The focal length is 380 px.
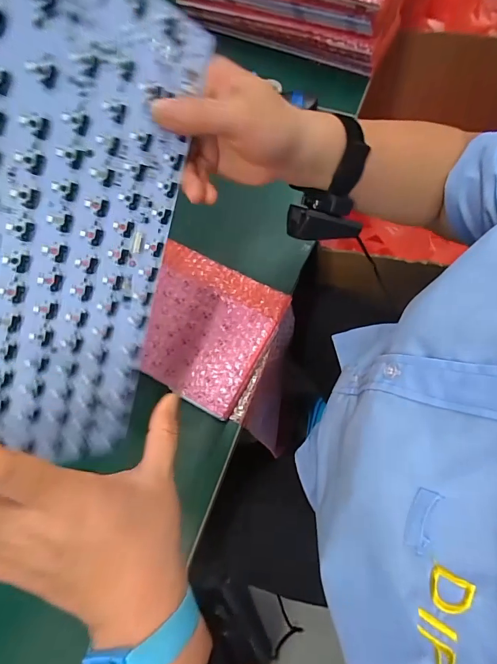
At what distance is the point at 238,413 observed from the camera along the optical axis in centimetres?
41.9

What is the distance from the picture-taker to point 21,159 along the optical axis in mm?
214

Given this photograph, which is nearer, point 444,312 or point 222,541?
point 444,312

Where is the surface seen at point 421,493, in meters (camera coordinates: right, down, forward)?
(0.104, 0.096, 0.215)

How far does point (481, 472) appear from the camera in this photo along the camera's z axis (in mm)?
196

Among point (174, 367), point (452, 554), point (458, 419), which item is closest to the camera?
point (452, 554)

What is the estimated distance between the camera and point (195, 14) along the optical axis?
23.10 inches

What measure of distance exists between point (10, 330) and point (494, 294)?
307mm

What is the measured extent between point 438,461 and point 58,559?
0.724 feet

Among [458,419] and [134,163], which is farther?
[134,163]

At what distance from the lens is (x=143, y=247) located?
0.275 meters

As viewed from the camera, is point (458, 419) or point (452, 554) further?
point (458, 419)

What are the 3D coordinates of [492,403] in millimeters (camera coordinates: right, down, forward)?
(141, 41, 203)

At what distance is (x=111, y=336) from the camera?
0.286 meters

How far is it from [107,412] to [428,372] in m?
0.241

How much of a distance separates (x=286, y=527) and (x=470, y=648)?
1.403 feet

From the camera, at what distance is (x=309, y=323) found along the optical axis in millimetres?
797

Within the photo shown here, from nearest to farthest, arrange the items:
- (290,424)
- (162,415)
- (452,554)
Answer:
1. (452,554)
2. (162,415)
3. (290,424)

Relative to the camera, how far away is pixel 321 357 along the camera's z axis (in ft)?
2.643

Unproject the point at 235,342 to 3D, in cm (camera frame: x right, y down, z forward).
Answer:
(-1.1, 1.2, 42.8)

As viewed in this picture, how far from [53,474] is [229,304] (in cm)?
26.3

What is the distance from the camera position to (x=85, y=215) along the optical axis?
0.244 m

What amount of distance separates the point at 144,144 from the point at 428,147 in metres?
0.261
